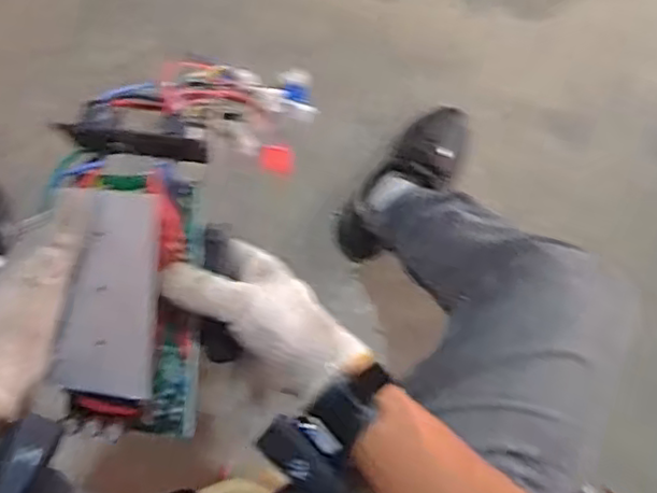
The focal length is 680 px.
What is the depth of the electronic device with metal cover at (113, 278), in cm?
51.2
